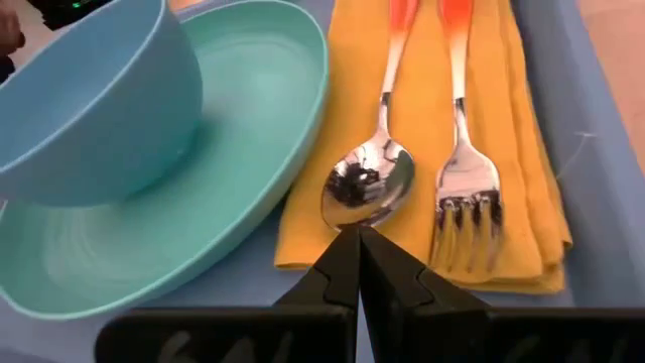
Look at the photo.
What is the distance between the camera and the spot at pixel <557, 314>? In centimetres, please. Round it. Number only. 3
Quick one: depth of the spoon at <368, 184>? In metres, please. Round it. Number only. 0.15
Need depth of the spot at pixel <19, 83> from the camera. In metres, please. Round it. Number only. 0.22
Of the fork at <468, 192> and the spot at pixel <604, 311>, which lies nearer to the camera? spot at pixel <604, 311>
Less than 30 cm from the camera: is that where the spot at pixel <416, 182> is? Yes.
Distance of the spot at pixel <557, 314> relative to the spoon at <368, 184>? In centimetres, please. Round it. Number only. 11
